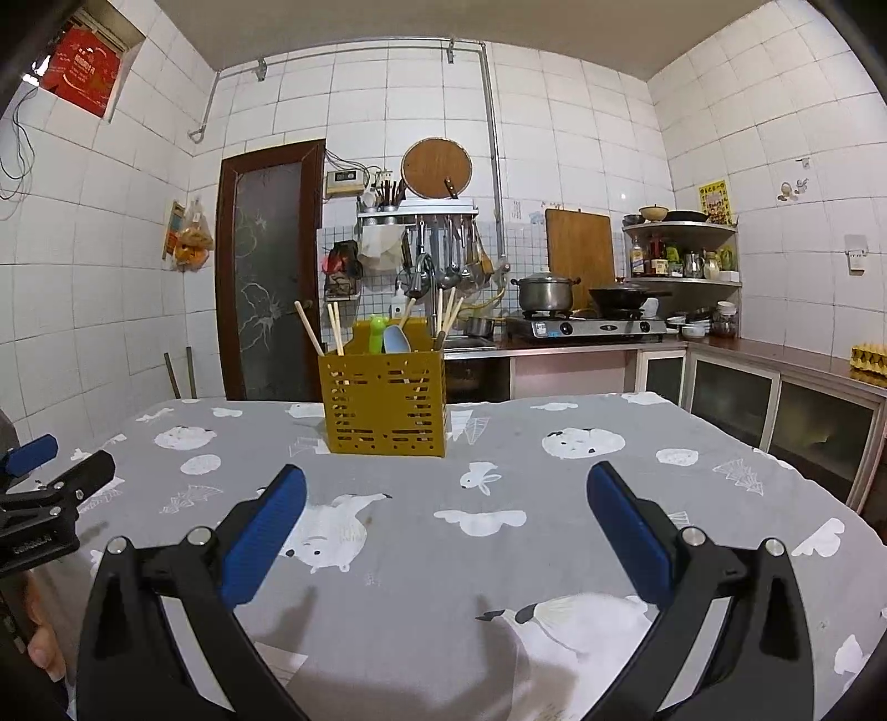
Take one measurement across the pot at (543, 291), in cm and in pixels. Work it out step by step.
Real span ≈ 16.6 cm
Opposite edges: (545, 272), (545, 311)
Span in the image = 311 − 272 = 39 px
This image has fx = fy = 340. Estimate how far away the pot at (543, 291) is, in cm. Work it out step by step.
Distance from the camera = focal length × real span ÷ span in the image = 340 × 16.6 ÷ 39 = 144.7 cm
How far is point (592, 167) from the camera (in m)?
1.68
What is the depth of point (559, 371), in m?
1.29
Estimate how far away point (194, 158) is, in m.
1.37
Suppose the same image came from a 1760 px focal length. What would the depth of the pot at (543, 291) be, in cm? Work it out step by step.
Distance from the camera = focal length × real span ÷ span in the image = 1760 × 16.6 ÷ 39 = 749.1 cm
